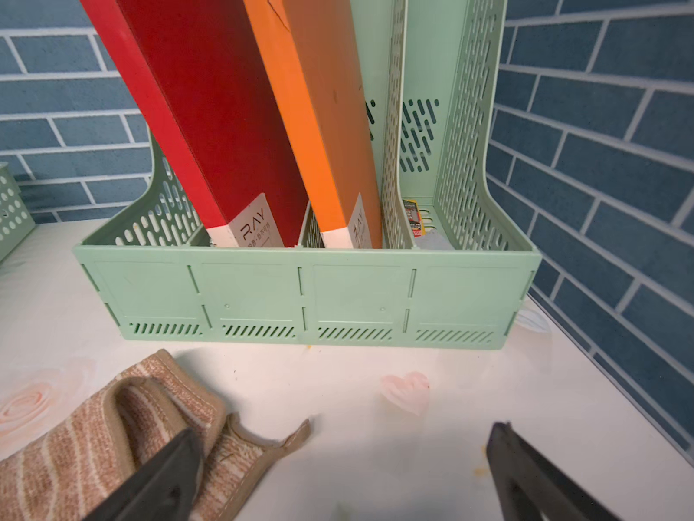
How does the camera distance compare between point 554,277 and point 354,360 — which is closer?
point 354,360

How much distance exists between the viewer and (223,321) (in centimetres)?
24.0

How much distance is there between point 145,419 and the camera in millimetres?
172

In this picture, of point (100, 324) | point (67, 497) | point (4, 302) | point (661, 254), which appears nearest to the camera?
point (67, 497)

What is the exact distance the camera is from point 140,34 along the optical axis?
0.156 meters

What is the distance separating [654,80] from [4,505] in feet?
1.608

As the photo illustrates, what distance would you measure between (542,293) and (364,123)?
280 millimetres

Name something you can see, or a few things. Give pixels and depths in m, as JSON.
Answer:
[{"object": "brown striped cloth", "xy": [63, 446], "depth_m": 0.158}, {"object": "mint file rack", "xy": [306, 298], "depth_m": 0.224}]

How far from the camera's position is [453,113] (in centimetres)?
37.5

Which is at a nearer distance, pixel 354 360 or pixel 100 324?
pixel 354 360

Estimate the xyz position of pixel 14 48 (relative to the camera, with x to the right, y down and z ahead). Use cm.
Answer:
(-40.5, -24.0, 34.2)

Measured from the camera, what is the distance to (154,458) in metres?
0.074

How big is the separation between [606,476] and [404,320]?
0.479 feet

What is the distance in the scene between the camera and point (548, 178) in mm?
339

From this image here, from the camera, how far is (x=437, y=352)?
0.247m

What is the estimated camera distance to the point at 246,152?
0.236 metres

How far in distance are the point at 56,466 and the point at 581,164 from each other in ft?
1.513

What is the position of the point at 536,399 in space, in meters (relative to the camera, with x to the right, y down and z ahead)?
(0.138, 0.095, 0.218)
